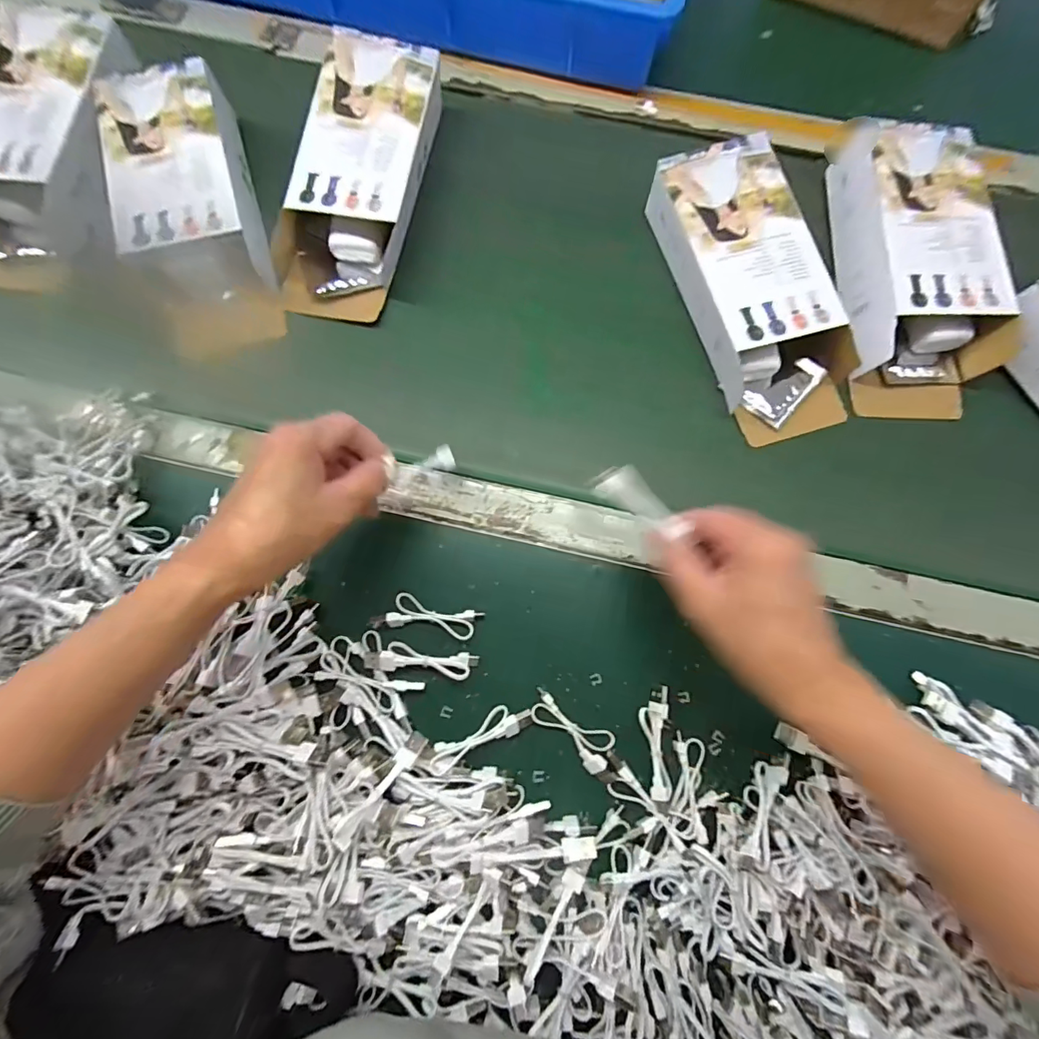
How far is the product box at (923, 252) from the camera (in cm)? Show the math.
Edge pixels: (905, 121), (940, 419)
True size ≈ 26.4 cm
Apparent size = √((940 − 905)² + (419 − 121)²) = 300 px
Focal length ≈ 480 px
Distance = focal length × true size / apparent size = 480 × 26.4 / 300 = 42.2 cm
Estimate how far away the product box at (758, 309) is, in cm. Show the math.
Edge pixels: (698, 151), (817, 430)
True size ≈ 26.1 cm
Apparent size = √((817 − 698)² + (430 − 151)²) = 303 px
Distance = focal length × true size / apparent size = 480 × 26.1 / 303 = 41.3 cm
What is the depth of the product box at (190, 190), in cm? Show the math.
Edge pixels: (146, 66), (219, 357)
True size ≈ 26.1 cm
Apparent size = √((219 − 146)² + (357 − 66)²) = 300 px
Distance = focal length × true size / apparent size = 480 × 26.1 / 300 = 41.8 cm
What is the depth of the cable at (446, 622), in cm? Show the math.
Edge pixels: (371, 621), (473, 636)
True size ≈ 7.6 cm
Apparent size = √((473 − 371)² + (636 − 621)²) = 103 px
Distance = focal length × true size / apparent size = 480 × 7.6 / 103 = 35.4 cm
